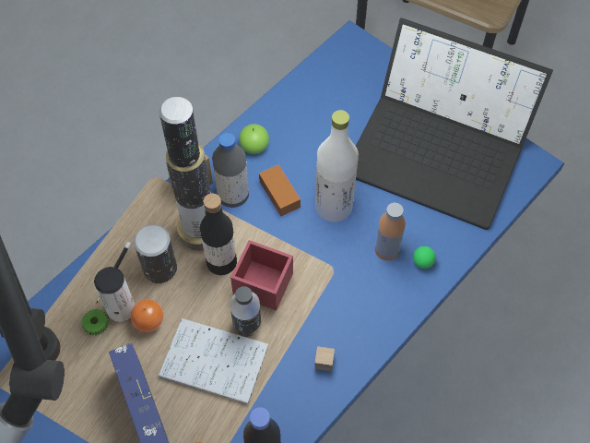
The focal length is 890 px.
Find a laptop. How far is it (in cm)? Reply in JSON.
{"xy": [449, 123], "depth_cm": 187.7}
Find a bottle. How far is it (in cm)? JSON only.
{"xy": [218, 237], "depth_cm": 158.8}
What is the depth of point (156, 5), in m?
2.975
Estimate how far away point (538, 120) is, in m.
2.743
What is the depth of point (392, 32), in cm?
291.7
